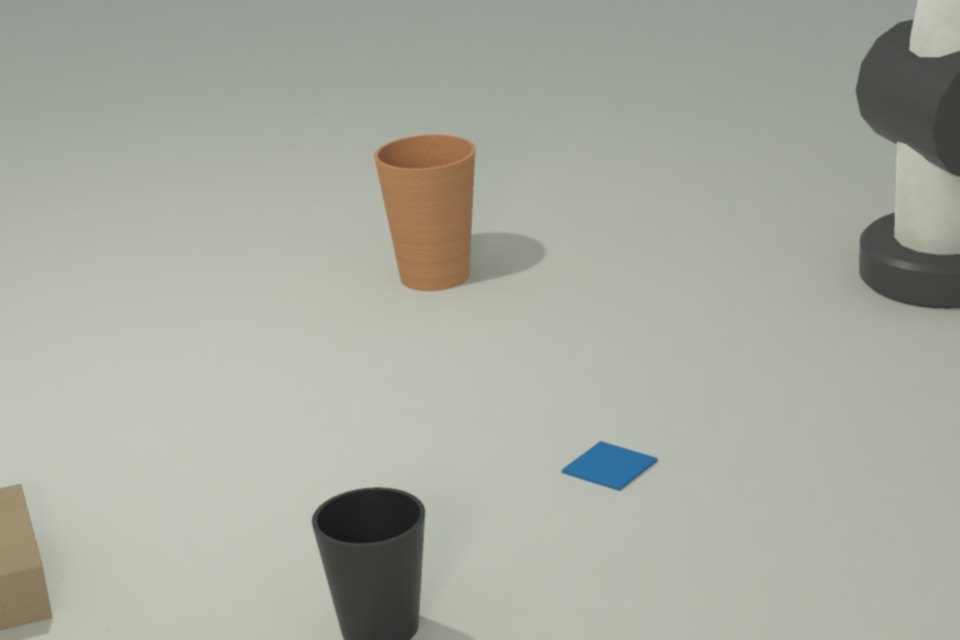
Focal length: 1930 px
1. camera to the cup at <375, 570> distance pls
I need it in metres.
About 1.08 meters
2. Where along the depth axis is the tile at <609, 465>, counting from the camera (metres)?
About 1.28 meters
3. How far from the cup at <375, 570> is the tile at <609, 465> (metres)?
About 0.25 meters
